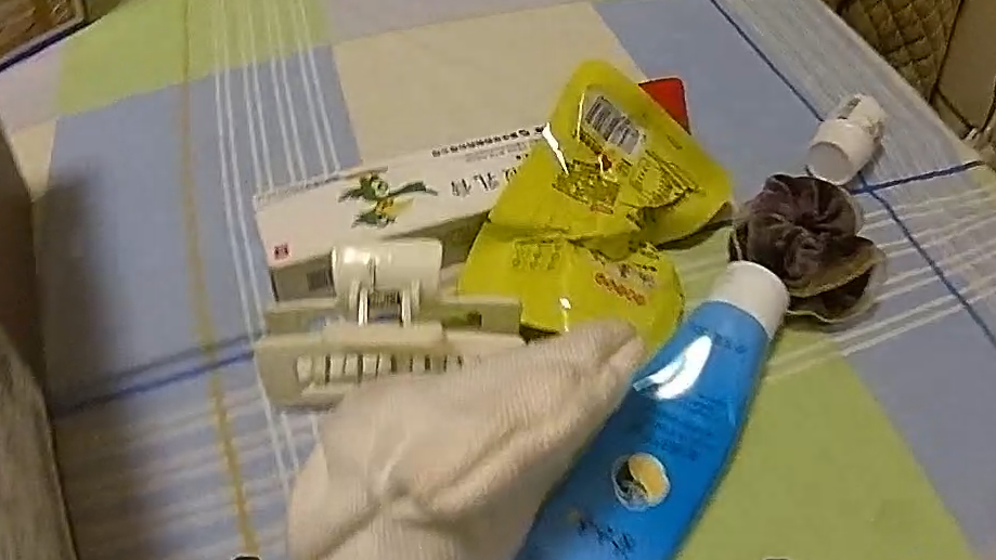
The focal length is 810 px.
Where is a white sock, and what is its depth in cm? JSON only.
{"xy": [449, 477], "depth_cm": 18.1}
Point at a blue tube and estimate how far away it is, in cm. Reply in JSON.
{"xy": [665, 444], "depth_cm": 25.7}
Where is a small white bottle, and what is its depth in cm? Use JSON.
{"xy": [844, 135], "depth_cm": 33.1}
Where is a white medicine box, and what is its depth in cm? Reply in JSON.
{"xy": [373, 200], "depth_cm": 28.5}
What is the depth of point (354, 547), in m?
0.207
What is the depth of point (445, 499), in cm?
18.2
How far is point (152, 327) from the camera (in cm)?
28.1
